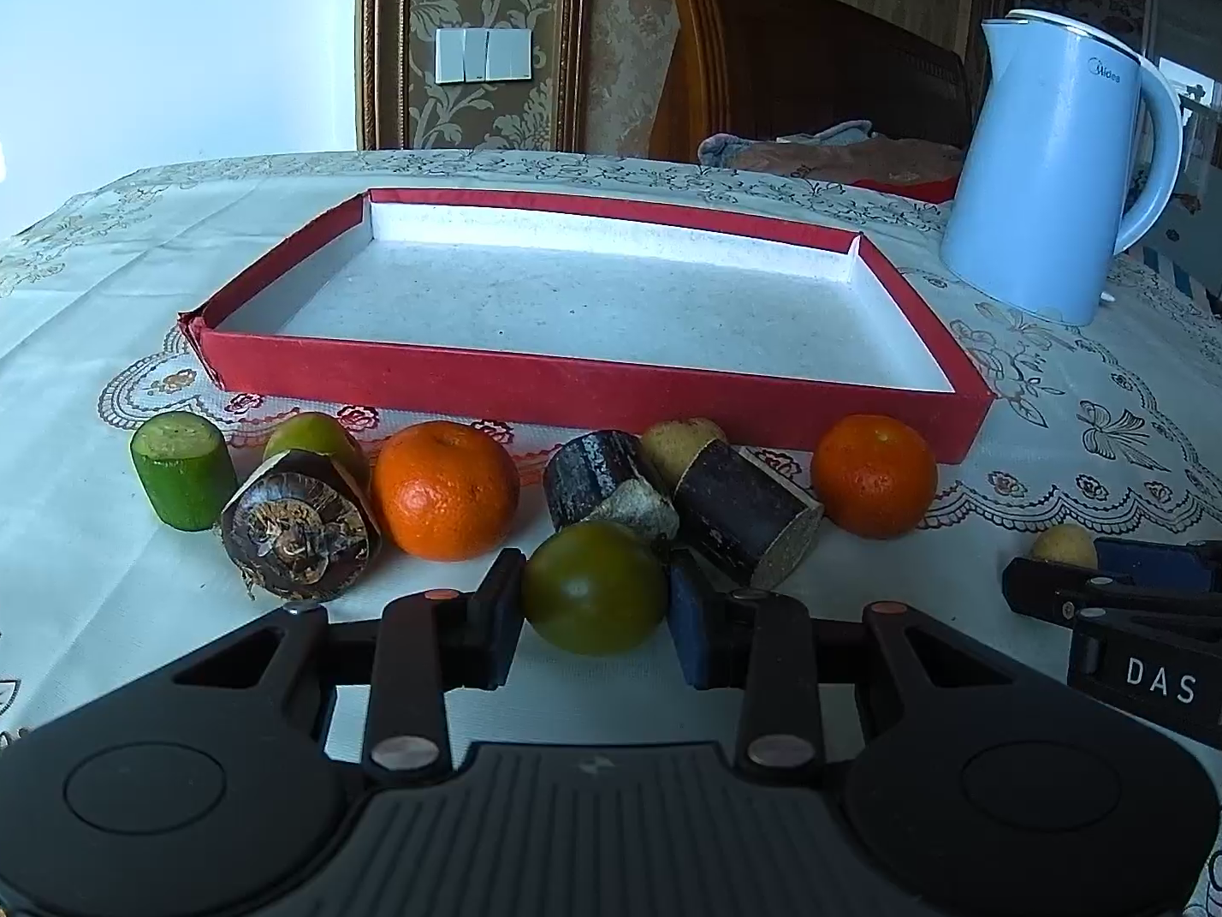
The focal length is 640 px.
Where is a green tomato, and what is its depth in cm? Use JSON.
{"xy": [594, 592], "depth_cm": 13.3}
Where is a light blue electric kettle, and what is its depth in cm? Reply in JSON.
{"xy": [1036, 229], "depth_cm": 37.9}
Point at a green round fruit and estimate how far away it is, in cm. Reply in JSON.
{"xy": [318, 433], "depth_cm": 17.9}
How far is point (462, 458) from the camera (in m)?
0.172
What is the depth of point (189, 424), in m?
0.181
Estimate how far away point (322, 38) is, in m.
0.752
